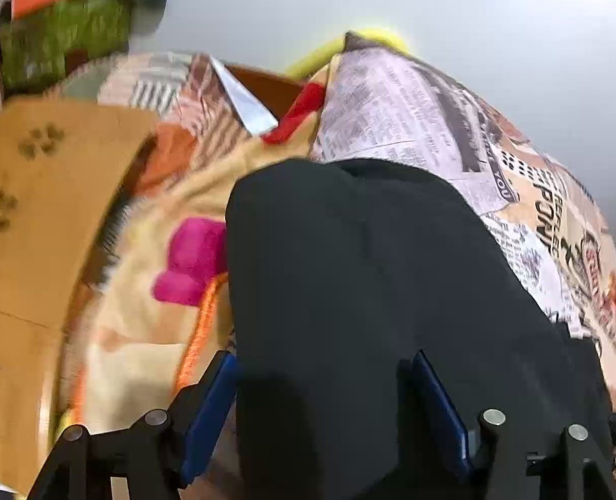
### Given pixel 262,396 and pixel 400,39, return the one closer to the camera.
pixel 262,396

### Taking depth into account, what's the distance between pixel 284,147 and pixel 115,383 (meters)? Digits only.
0.277

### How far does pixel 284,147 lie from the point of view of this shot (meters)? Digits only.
0.328

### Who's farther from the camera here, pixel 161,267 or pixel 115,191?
pixel 115,191

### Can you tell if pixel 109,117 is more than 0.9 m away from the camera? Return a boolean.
false

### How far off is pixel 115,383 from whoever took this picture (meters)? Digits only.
0.160

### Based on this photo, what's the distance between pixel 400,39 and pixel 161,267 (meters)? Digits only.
1.126

